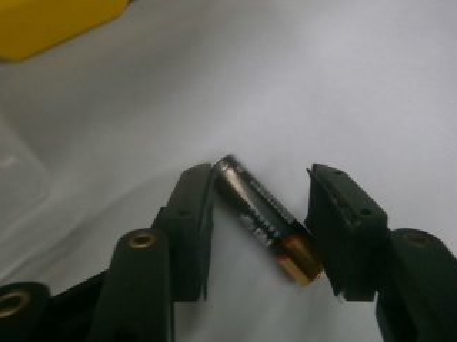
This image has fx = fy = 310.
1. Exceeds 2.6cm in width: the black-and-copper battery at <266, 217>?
nope
